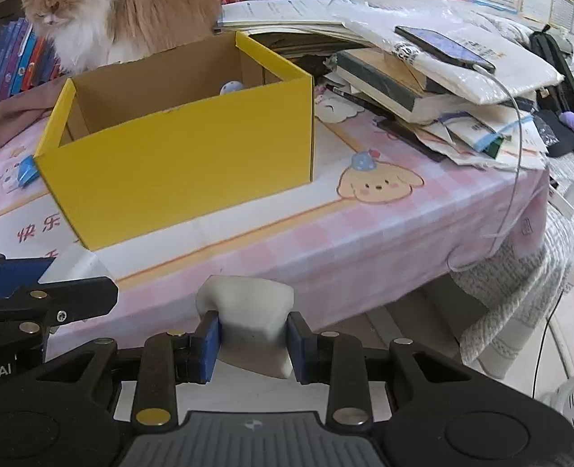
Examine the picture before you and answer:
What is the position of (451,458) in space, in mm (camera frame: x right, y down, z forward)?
(30, 38, 43)

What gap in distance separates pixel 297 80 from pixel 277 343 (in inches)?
8.68

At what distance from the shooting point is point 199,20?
0.47 m

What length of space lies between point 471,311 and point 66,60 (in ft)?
3.54

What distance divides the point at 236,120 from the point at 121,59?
1.106 ft

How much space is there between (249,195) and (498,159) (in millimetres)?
341

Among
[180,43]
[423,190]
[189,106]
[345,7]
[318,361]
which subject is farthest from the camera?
[180,43]

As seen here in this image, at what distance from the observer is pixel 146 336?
0.27 meters

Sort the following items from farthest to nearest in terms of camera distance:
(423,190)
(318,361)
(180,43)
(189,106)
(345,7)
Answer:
(180,43) → (345,7) → (423,190) → (189,106) → (318,361)

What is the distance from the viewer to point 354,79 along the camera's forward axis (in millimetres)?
450

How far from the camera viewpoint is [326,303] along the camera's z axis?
362 mm

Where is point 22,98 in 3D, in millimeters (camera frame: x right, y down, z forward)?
(-554, -297, 507)

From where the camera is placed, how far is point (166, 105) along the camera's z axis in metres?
0.43

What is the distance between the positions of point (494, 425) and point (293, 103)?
0.28 m

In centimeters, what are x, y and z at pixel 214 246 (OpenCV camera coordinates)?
(-6.6, 1.2, 30.1)

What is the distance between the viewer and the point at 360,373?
7.5 cm

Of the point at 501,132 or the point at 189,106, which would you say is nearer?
the point at 189,106

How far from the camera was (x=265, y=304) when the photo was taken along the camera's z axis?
0.443 ft

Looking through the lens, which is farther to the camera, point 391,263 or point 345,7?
point 345,7

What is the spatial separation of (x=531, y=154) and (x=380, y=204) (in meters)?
0.30

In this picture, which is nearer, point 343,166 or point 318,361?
point 318,361

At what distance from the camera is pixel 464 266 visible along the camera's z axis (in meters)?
0.49

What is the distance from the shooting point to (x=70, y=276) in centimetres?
13.1
